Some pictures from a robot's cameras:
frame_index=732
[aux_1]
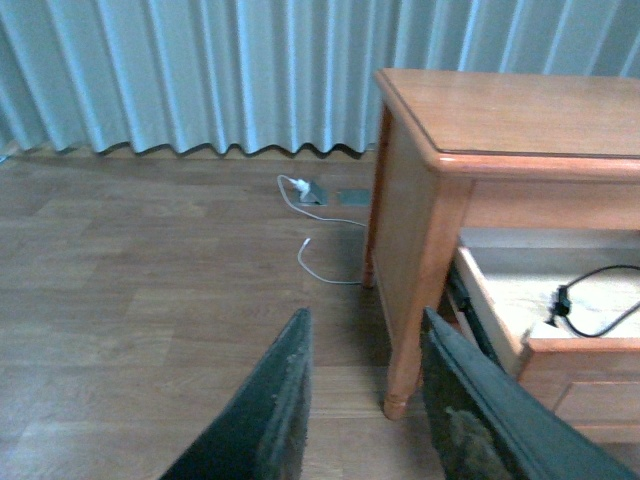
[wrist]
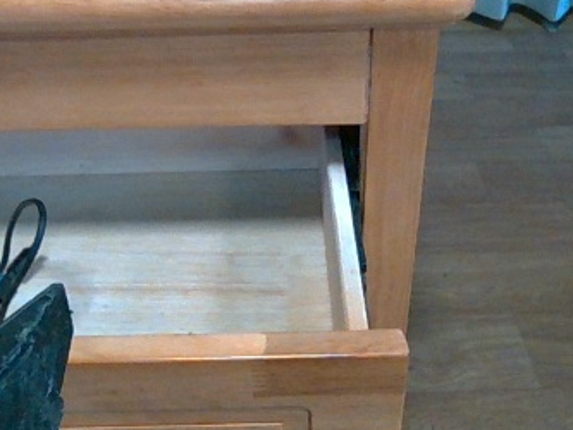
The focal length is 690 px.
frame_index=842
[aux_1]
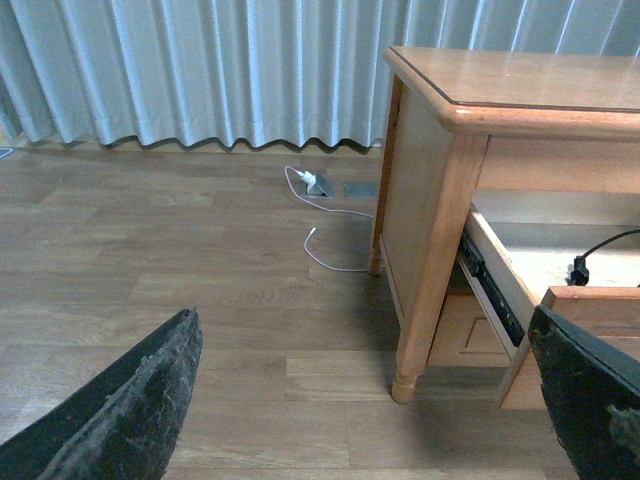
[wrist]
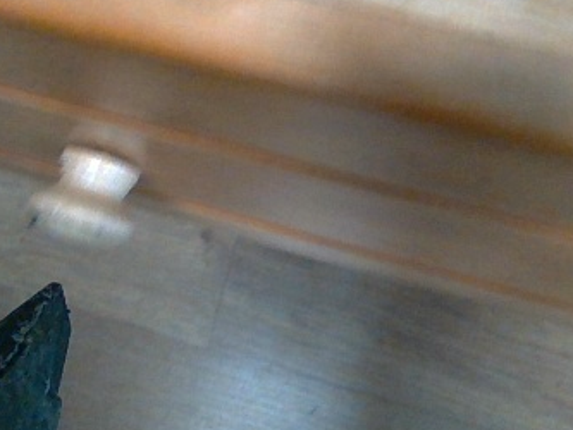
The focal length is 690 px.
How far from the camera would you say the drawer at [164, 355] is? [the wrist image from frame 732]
Looks like 27.7 cm.

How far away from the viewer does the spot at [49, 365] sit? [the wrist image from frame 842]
Roughly 9.5 cm from the viewpoint.

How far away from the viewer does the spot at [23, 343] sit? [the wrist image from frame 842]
Around 8.7 cm.

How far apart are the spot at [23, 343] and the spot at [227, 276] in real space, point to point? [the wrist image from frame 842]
approx 40.4 cm

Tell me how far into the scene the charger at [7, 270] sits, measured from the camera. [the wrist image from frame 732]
46.2 cm from the camera.

